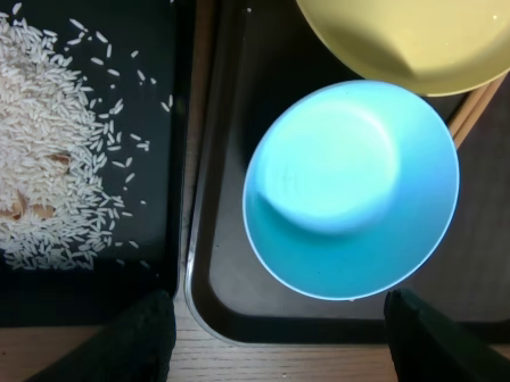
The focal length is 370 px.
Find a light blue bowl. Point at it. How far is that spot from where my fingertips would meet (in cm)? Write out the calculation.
Where the fingertips would meet: at (273, 308), depth ≈ 9.5 cm
Light blue bowl: at (351, 183), depth ≈ 24.0 cm
Ahead = object depth - fingertip depth = 24.0 - 9.5 = 14.5 cm
Right of the fingertips ≈ 4.9 cm
Down from the fingertips ≈ -3.0 cm
Distance = sqrt(ahead^2 + right^2 + down^2) = sqrt(14.5^2 + 4.9^2 + (-3.0)^2) = 15.6 cm
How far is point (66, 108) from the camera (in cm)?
19.5
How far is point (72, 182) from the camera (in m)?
0.21
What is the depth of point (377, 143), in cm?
23.3
